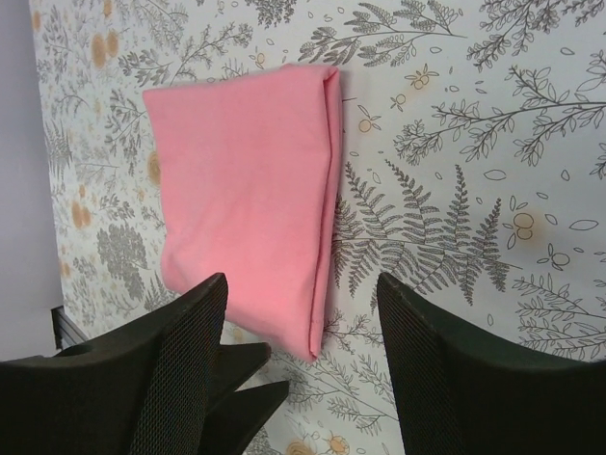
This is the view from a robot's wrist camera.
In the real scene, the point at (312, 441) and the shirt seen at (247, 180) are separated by 0.225 m, point to point.
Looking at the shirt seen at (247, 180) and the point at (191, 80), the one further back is the point at (191, 80).
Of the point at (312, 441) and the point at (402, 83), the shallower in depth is the point at (402, 83).
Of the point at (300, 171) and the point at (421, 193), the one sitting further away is the point at (300, 171).
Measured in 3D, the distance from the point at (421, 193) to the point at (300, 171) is 0.082 m.
